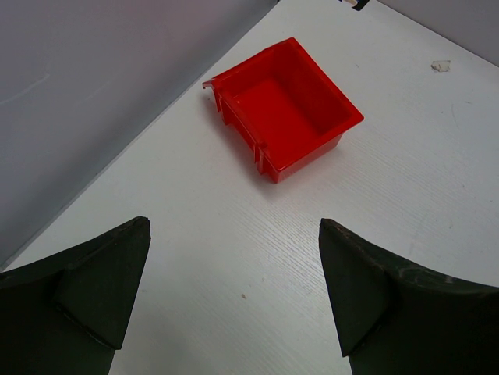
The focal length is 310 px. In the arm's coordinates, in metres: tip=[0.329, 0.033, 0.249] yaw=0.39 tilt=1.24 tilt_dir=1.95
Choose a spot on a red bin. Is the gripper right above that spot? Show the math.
Red bin: pixel (284, 109)
Going straight down, the gripper lands at: (236, 272)
Gap right in the picture: about 0.067 m
Gap up in the picture: about 0.223 m
Picture right, in the arm's axes = (cos(yaw), sin(yaw)) = (cos(0.39), sin(0.39)) = (0.925, 0.380)
Picture up, in the arm's axes = (-sin(yaw), cos(yaw)) = (-0.380, 0.925)
Move = gap right * picture right + gap up * picture up = 0.067 * (0.925, 0.380) + 0.223 * (-0.380, 0.925) = (-0.023, 0.232) m
Target = tip + move = (0.329, 0.033) + (-0.023, 0.232) = (0.306, 0.265) m
Distance to move = sqrt((-0.023)^2 + 0.232^2) = 0.233 m
Lined up (within 0.02 m)? 0.233 >= 0.02, so no
